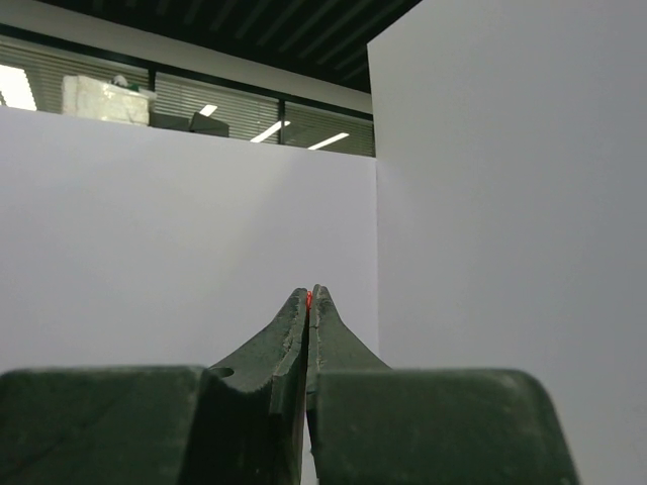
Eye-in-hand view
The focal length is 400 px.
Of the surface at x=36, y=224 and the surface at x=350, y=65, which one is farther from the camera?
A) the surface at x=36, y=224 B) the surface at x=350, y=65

B) the surface at x=350, y=65

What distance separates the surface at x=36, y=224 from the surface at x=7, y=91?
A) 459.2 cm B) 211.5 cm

B) 211.5 cm

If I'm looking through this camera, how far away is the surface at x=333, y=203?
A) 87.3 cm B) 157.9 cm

A) 87.3 cm

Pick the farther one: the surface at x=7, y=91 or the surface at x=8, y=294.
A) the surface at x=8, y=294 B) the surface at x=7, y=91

B) the surface at x=7, y=91

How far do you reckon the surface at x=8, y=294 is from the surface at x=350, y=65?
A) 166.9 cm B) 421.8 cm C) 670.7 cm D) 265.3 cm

D) 265.3 cm

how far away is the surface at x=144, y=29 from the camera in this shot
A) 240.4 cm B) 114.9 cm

A) 240.4 cm

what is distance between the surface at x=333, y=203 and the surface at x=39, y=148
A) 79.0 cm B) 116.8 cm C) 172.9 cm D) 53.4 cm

D) 53.4 cm

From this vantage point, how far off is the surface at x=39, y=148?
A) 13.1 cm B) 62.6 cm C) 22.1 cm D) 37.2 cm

B) 62.6 cm

